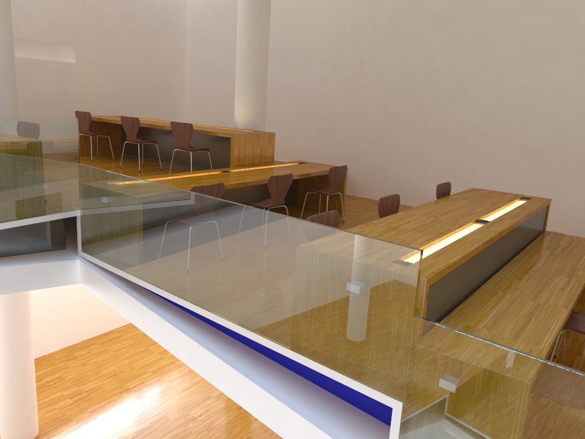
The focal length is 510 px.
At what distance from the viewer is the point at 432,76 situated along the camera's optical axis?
6.86 m

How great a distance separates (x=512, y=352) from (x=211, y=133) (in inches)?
180

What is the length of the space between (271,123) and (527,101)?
404cm

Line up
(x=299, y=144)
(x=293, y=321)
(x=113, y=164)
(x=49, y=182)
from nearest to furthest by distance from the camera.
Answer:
(x=293, y=321) < (x=49, y=182) < (x=113, y=164) < (x=299, y=144)

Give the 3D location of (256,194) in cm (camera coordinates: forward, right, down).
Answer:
(619, -44, -30)

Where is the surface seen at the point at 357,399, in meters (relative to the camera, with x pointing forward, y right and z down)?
(2.98, 0.39, 1.06)

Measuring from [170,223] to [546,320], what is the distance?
2418 mm

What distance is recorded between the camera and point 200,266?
3356mm

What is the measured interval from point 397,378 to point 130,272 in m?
2.34

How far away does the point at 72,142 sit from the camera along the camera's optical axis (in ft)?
13.7

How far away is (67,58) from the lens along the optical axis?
7987mm

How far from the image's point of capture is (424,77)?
692 cm

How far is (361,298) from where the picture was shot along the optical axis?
8.33ft

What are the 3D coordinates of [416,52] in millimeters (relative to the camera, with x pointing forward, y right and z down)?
(6939, 1694, -2289)

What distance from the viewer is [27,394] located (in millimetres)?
6192

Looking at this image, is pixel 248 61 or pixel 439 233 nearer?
pixel 439 233

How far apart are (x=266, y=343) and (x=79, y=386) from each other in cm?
570

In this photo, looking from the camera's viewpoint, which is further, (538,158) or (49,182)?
(538,158)

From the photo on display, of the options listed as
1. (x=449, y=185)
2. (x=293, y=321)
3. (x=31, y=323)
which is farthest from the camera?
(x=31, y=323)

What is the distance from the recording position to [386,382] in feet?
8.23

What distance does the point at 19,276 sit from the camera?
3.97 meters

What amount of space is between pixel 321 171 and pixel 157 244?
8.96 ft

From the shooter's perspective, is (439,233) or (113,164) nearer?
(439,233)
